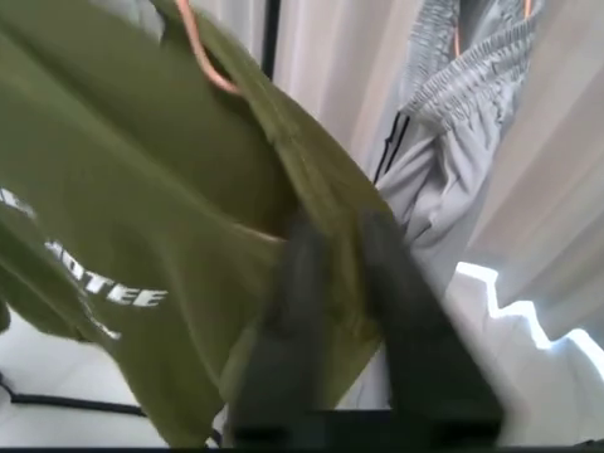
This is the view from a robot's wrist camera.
A string stretched from the surface at (307, 33) to the surface at (1, 433) would measure 1.38 m.
The z-distance from the camera to the surface at (357, 134) is 1.43 m.
The photo places the surface at (542, 92) at a depth of 0.92 m.
Between the surface at (542, 92) and the surface at (357, 134), the distance is 0.63 m.
Measured from the camera, the surface at (307, 33) is 1.33 m away.
From the viewpoint of this photo, the surface at (532, 351) is 1.23 m away.
From the look of it, the surface at (339, 42) is 1.26 m from the camera.
Seen from the camera, the surface at (1, 433) lies at a depth of 0.91 m.
